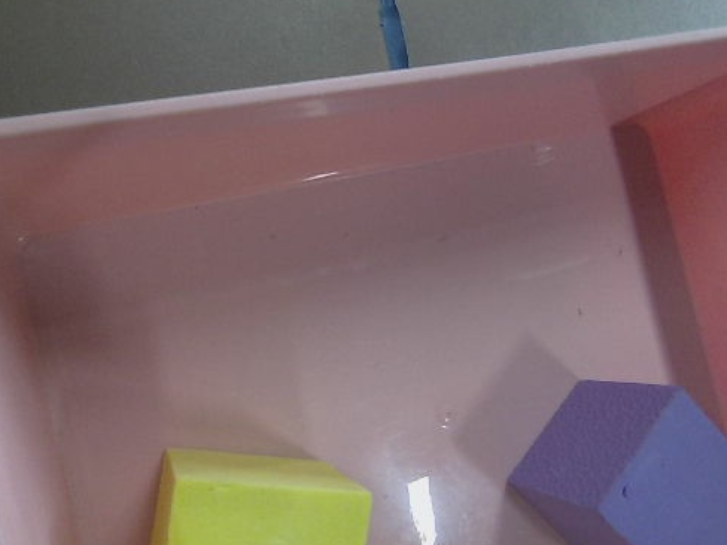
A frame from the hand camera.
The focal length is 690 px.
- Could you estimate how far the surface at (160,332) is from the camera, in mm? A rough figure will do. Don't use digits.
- Two hundred sixty-five millimetres.
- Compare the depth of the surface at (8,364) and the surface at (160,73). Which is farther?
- The surface at (160,73).
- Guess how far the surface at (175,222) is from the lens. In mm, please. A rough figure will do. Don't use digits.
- Two hundred seventy-one millimetres.
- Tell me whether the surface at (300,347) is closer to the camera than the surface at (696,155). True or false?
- True.
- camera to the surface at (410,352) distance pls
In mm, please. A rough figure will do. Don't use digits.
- Three hundred millimetres.
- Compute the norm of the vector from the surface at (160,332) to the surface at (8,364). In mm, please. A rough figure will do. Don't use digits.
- Seventy-one millimetres.
